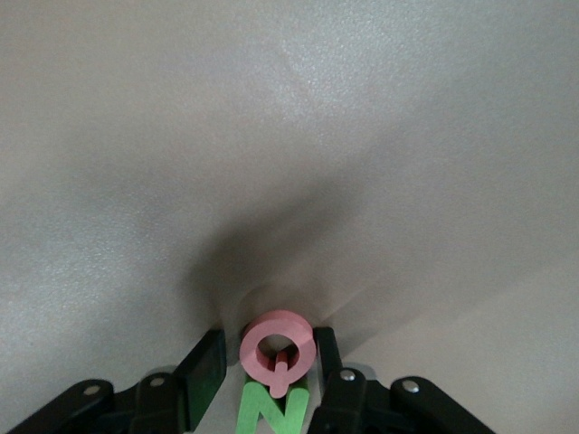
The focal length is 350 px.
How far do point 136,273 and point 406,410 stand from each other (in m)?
0.112

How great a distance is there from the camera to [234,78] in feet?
0.421

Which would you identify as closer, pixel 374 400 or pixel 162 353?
pixel 374 400

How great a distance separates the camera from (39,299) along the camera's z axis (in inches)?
5.73

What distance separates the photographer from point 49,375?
155 mm

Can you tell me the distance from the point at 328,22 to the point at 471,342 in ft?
0.492

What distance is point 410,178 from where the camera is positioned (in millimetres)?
141

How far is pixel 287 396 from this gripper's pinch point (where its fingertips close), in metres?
0.024

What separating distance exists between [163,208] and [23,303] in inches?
2.90

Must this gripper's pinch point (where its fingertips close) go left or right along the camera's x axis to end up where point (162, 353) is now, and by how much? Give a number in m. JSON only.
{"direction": "left", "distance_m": 0.047}

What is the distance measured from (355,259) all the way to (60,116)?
12.7 centimetres

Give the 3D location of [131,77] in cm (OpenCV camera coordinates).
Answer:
(-5.8, -5.1, 12.6)

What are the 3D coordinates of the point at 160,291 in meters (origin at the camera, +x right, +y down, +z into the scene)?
(-0.055, 0.031, 0.147)

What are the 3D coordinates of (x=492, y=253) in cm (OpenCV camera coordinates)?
(8.7, 1.5, 15.0)

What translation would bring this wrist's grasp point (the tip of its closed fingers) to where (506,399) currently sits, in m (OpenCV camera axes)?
(0.115, 0.028, 0.005)

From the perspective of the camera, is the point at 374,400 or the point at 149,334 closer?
the point at 374,400

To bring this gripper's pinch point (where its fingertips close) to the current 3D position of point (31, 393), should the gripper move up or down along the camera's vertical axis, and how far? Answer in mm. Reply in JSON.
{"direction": "down", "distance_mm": 19}

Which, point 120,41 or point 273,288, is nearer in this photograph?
point 120,41

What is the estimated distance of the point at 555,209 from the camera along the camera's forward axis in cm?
14.7

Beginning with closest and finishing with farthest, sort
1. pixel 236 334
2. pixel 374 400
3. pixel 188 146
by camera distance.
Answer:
pixel 374 400, pixel 188 146, pixel 236 334

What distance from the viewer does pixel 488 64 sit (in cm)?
13.1

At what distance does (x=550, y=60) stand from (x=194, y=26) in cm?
13.3

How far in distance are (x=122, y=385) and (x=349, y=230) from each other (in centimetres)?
12.4

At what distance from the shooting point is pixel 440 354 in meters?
0.161

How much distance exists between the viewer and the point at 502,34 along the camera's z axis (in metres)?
0.129

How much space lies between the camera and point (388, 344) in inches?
6.24

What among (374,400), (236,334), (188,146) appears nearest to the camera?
(374,400)
